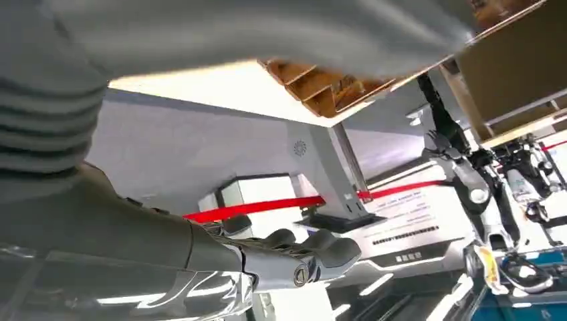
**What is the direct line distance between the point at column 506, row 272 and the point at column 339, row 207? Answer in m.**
Approximately 1.2m.

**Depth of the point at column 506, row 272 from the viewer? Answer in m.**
Approximately 1.8m.

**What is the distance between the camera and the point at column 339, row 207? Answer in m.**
Approximately 1.5m.

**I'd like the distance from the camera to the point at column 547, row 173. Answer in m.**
Approximately 3.5m.

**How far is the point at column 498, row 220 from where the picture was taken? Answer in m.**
Approximately 1.6m.

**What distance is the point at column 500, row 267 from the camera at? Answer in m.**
Approximately 1.8m.

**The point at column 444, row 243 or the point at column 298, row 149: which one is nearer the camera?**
The point at column 298, row 149.

